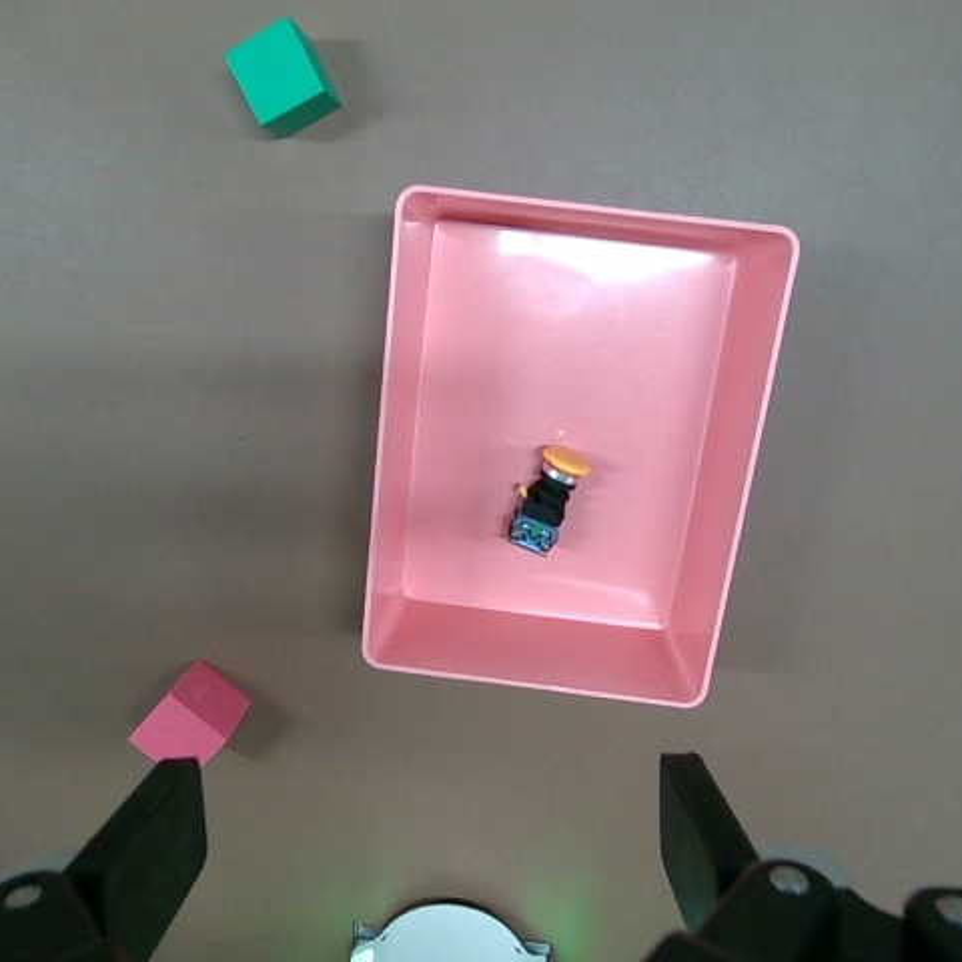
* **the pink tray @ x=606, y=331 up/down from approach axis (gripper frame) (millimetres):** 124 up
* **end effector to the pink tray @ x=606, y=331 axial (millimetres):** 419
